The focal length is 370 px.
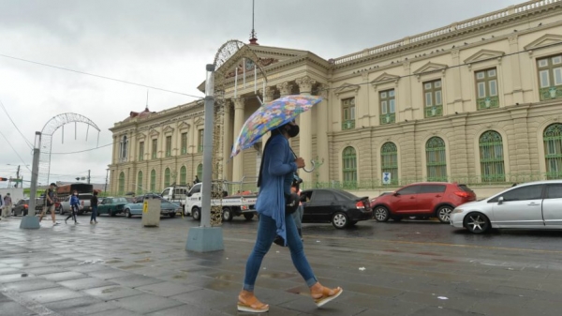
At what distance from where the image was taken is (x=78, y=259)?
6.67 m

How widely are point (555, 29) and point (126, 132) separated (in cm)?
5211

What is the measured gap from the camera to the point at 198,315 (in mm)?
3363

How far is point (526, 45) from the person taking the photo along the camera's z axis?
23.6 meters

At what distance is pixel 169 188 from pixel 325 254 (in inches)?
874

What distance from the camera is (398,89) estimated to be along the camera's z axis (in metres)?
29.3

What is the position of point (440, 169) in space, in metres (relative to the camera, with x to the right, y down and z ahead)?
(11.72, 0.82, 27.19)

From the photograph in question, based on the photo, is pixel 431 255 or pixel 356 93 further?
pixel 356 93

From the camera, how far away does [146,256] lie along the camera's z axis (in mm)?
7016

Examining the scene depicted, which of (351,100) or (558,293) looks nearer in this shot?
(558,293)

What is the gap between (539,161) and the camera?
75.2ft

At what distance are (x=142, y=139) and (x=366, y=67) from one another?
3593cm

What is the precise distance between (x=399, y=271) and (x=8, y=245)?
9.04 meters

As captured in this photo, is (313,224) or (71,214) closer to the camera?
(313,224)

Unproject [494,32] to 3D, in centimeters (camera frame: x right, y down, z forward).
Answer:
(1447, -852, 2517)

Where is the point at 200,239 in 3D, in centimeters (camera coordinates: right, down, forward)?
(-160, 163, 742)

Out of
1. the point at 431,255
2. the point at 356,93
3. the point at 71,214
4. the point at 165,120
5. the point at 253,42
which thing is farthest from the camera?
the point at 165,120

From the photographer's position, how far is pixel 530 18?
77.7ft

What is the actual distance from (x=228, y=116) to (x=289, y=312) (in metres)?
36.4

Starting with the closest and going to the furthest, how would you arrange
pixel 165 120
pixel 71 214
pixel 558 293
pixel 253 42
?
pixel 558 293, pixel 71 214, pixel 253 42, pixel 165 120

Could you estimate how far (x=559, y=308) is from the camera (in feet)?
11.6

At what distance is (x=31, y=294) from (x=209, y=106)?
5071 mm

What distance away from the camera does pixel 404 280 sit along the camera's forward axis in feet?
15.7
